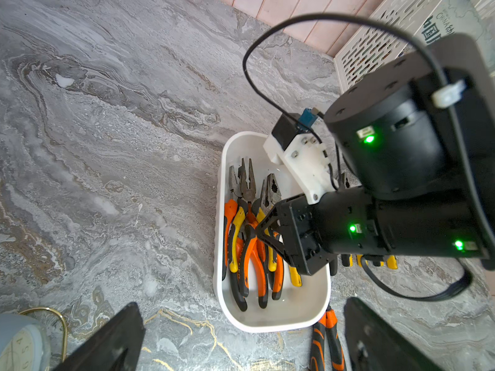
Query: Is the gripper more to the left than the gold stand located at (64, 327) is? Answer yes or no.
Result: no
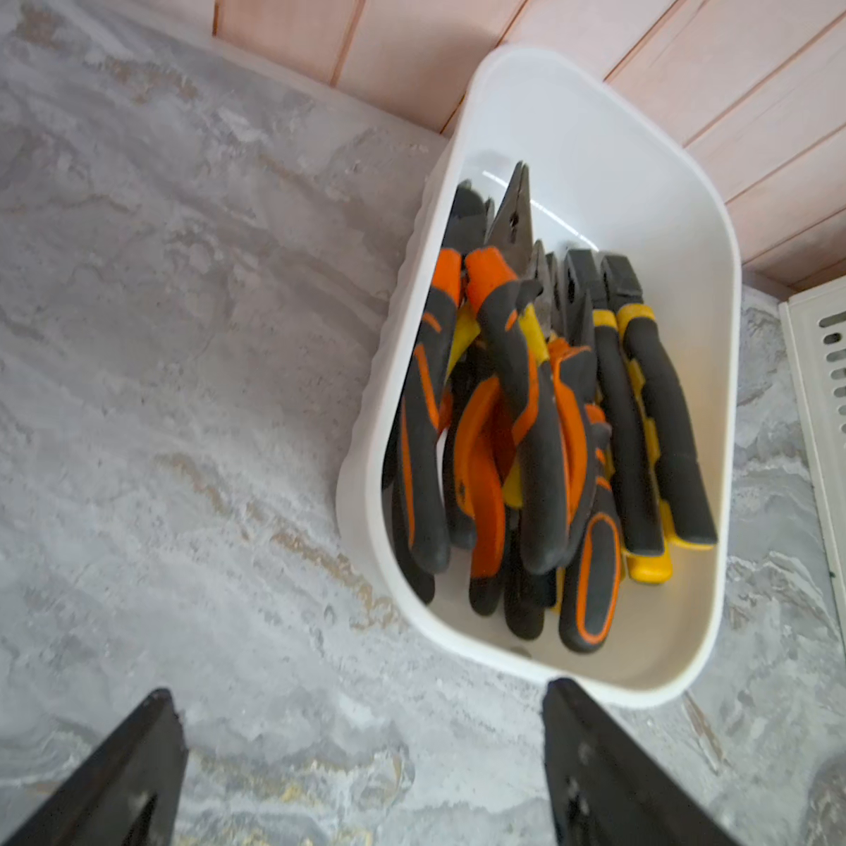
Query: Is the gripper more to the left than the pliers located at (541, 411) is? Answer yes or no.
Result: yes
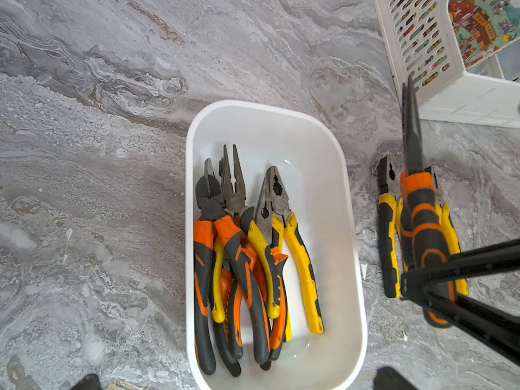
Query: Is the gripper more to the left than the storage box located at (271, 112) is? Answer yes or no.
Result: yes
